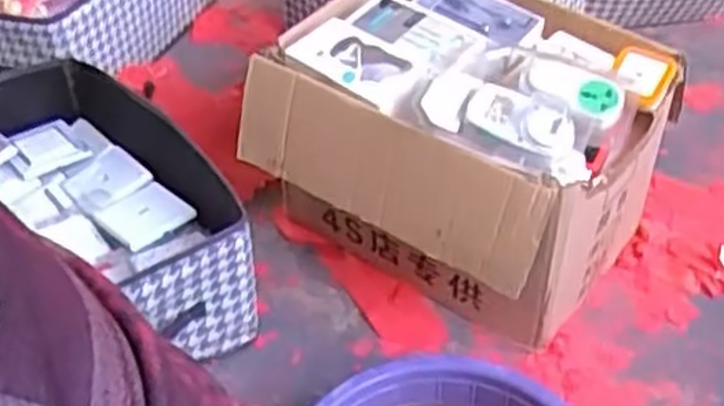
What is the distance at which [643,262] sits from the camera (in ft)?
3.603

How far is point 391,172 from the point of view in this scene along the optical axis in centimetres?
90.4

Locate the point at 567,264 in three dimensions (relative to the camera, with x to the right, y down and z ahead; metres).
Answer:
(0.218, 0.066, 0.931)

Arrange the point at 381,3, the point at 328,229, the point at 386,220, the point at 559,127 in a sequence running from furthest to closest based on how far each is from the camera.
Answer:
the point at 328,229 → the point at 381,3 → the point at 386,220 → the point at 559,127

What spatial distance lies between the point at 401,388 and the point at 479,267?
0.466ft

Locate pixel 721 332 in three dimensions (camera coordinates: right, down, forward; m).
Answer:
(0.421, 0.152, 1.019)

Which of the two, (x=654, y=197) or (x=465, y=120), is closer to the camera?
(x=465, y=120)

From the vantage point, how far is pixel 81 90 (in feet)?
3.886

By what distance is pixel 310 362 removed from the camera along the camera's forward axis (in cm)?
103.7

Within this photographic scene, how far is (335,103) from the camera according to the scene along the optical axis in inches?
36.73

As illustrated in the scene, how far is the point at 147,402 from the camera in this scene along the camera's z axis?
0.279 metres

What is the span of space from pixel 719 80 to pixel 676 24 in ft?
0.662

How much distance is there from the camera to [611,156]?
0.896m

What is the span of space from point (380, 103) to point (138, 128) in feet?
1.207

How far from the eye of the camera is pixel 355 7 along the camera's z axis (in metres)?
1.044

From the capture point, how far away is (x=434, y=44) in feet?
3.219

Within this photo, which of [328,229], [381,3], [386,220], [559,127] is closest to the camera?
[559,127]

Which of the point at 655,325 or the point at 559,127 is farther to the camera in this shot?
the point at 655,325

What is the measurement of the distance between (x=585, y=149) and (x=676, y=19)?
0.748m

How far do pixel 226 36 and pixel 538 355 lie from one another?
89.4 cm

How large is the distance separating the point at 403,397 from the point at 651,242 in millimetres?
424

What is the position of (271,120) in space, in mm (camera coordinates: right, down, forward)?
(-101, -92, 1002)

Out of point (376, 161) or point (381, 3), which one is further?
point (381, 3)
